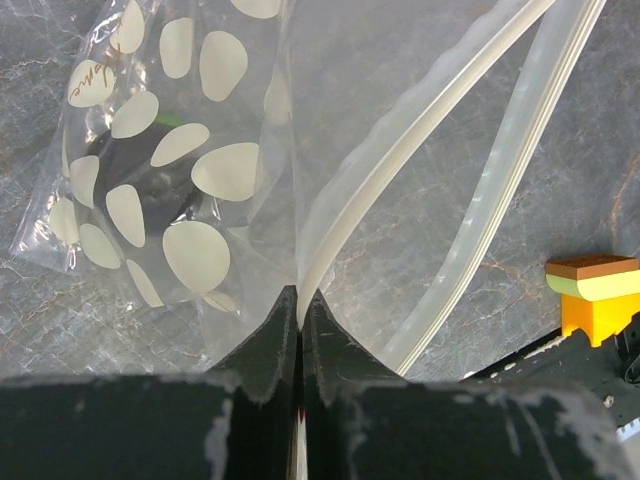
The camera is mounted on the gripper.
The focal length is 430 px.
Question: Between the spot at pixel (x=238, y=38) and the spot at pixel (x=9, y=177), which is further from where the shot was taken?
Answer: spot at pixel (x=238, y=38)

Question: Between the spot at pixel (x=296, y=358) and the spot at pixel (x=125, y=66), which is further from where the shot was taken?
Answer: spot at pixel (x=125, y=66)

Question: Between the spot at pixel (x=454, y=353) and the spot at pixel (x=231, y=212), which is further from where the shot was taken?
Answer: spot at pixel (x=454, y=353)

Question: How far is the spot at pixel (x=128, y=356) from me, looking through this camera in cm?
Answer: 27.4

